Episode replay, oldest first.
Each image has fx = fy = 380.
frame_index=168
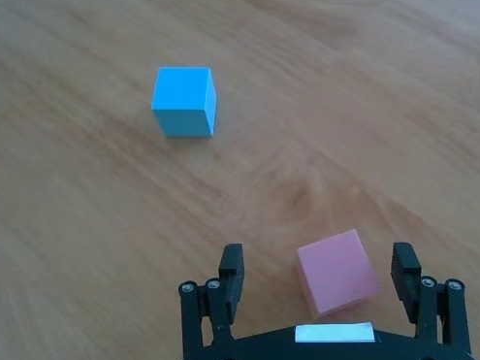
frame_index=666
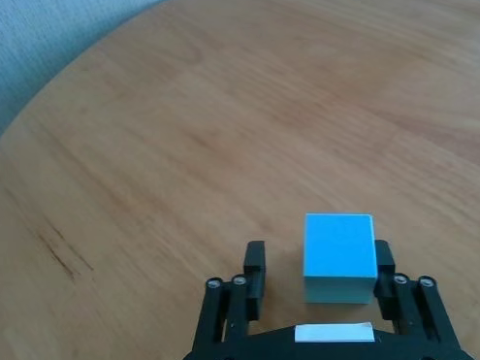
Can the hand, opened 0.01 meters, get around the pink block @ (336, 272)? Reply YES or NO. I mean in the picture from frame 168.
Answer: NO
